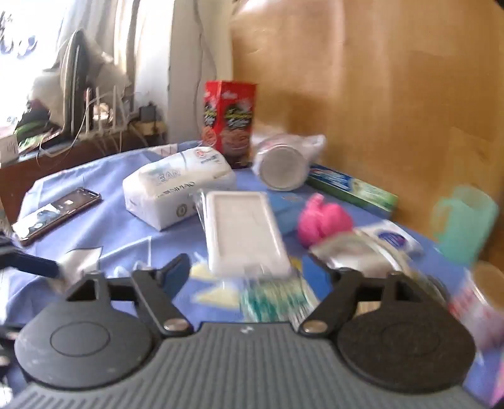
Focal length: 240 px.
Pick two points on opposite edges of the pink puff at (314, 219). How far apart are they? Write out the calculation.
True size ≈ 5.8 cm
Edges: (297, 226), (343, 208)
Size in the image = √((343 - 297)² + (226 - 208)²) = 49 px
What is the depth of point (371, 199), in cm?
36.4
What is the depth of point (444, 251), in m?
0.253
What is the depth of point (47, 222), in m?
0.255
